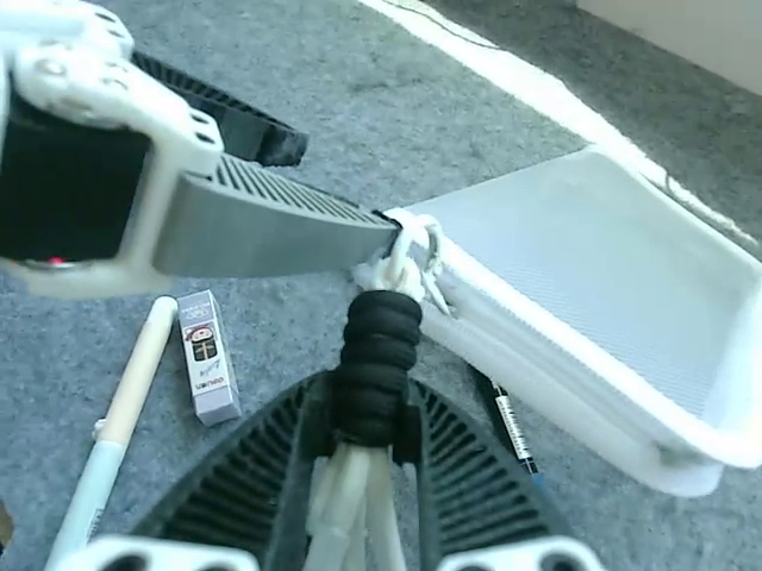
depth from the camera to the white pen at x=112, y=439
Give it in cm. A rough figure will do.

~21cm.

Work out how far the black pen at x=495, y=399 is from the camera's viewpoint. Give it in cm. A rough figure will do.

~24cm.

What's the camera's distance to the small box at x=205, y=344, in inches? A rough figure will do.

~9in.

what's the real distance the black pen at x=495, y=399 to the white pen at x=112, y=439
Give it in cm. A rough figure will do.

~16cm.

